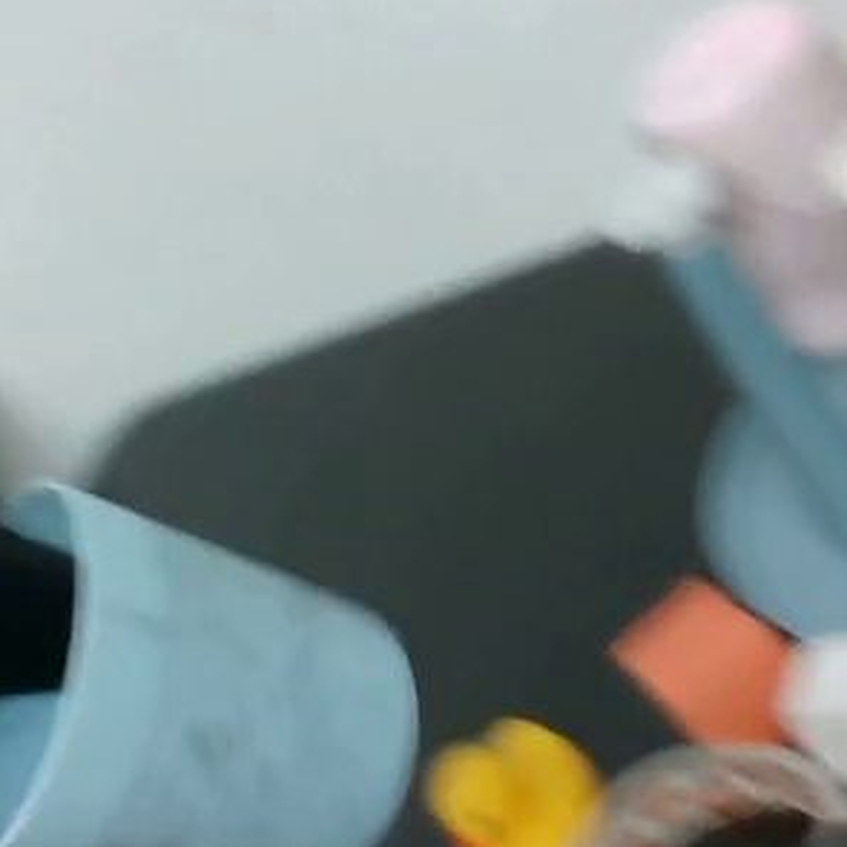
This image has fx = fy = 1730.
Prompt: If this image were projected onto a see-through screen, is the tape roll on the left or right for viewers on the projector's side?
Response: Right

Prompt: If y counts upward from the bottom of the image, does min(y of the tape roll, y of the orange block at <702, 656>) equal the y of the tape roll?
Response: Yes

